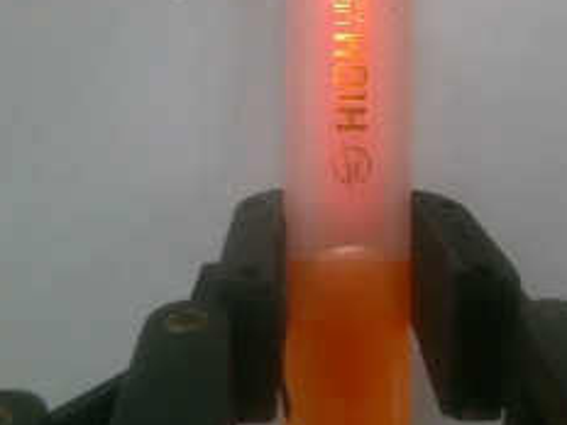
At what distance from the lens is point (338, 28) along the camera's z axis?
85 mm

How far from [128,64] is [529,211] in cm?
10.2

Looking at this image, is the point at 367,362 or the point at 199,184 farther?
the point at 199,184

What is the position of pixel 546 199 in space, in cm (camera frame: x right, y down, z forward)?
(6.3, -0.3, 12.6)

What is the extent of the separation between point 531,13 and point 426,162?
48 millimetres

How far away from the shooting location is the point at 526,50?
0.130 meters

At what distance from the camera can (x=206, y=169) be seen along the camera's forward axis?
12.4cm

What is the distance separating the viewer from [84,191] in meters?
0.123

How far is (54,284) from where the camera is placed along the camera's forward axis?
121 mm

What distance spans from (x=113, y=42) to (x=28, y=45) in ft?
0.067

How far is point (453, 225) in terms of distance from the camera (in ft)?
0.260

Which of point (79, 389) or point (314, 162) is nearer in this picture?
point (314, 162)

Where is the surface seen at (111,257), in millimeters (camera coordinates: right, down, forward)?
(-39, 10, 122)

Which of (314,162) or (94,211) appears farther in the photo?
(94,211)

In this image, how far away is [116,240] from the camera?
122 millimetres

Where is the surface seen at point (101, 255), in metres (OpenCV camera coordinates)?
(-0.042, 0.010, 0.122)

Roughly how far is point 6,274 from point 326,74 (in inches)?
3.40

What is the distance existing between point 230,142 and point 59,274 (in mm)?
49

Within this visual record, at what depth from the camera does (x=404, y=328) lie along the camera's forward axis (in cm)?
8.4

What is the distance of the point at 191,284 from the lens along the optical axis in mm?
122

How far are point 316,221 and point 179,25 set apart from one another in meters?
0.071
